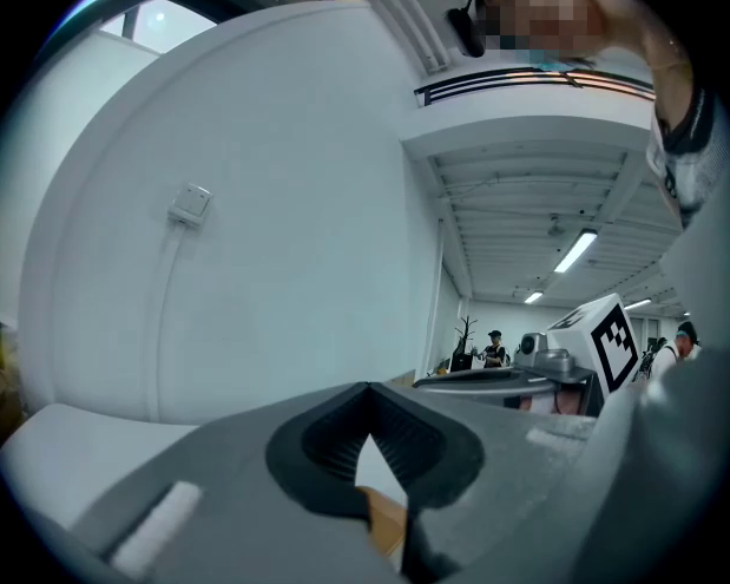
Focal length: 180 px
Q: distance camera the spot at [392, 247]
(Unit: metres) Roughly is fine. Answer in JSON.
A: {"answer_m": 1.02}
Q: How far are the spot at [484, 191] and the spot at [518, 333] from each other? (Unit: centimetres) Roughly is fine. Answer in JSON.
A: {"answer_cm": 433}
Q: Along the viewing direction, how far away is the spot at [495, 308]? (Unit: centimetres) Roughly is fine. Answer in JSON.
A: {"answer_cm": 424}
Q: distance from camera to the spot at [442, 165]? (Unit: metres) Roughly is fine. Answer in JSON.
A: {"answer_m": 1.44}
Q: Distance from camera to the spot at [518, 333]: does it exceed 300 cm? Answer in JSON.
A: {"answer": true}
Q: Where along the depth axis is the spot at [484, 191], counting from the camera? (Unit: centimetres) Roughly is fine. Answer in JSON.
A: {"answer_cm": 155}
